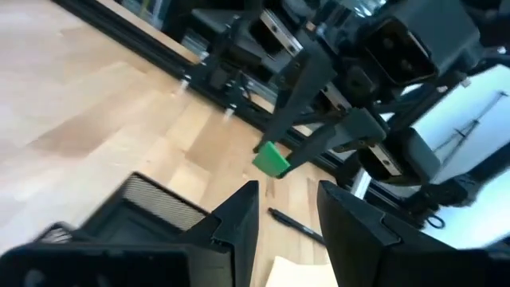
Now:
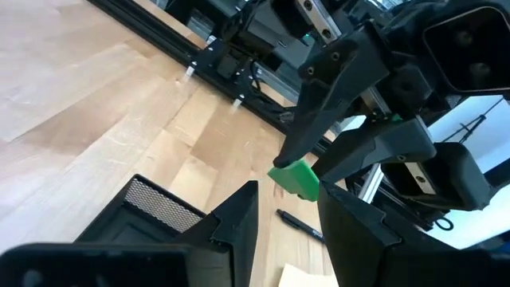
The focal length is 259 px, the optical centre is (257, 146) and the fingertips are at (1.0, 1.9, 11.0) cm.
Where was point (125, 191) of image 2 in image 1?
[125, 188]
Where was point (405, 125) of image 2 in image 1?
[357, 114]
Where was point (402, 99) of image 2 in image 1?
[355, 94]
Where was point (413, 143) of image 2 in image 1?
[366, 128]
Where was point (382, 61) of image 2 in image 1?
[332, 66]
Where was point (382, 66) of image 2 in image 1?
[331, 69]
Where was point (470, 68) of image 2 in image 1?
[400, 64]
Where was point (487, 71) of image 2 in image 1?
[409, 65]
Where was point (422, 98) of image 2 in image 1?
[369, 91]
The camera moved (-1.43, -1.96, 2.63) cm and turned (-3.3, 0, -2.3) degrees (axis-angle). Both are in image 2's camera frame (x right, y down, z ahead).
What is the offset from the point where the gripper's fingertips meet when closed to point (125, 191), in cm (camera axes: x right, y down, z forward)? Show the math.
Match in image 1: (125, 188)
Lens distortion: small
With the camera's turn undone = (125, 188) rotated by (3.3, 0, 2.3) degrees = (125, 168)
Shift in y = 168 − 191 = -23 px
Pixels from centre = 168 − 146 = 22 px
Depth = (focal length × move down − pixels from centre × move ahead) / shift = (259 × (-1.96) − 22 × 2.63) / (-23) = (-507.64 − 57.86) / (-23) = -565.5 / (-23) = 24.6 cm
Right of the camera = (x − centre x) × depth / focal length = (125 − 257) × 24.6 / 259 = -12.5 cm
Down from the camera = (y − centre y) × depth / focal length = (191 − 146) × 24.6 / 259 = 4.3 cm
From the fingertips = (right, down, depth) − fingertips = (-12.5, 4.3, 24.6) − (1.0, 1.9, 11.0) = (-13.5, 2.4, 13.6) cm
If I closed now, would that point be between the fingertips? no
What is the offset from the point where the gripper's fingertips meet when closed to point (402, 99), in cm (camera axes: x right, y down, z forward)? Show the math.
Match in image 1: (355, 94)
Lens distortion: small
With the camera's turn undone = (355, 94) rotated by (3.3, 0, 2.3) degrees = (359, 82)
Shift in x = 359 − 402 = -43 px
Pixels from centre = 359 − 257 = 102 px
Depth = (focal length × move right − pixels from centre × move ahead) / shift = (259 × (-1.43) − 102 × 2.63) / (-43) = (-370.37 − 268.26) / (-43) = -638.63 / (-43) = 14.9 cm
Right of the camera = (x − centre x) × depth / focal length = (402 − 257) × 14.9 / 259 = 8.3 cm
Down from the camera = (y − centre y) × depth / focal length = (99 − 146) × 14.9 / 259 = -2.7 cm
From the fingertips = (right, down, depth) − fingertips = (8.3, -2.7, 14.9) − (1.0, 1.9, 11.0) = (7.3, -4.6, 3.9) cm
If I closed now, would that point be between the fingertips? no
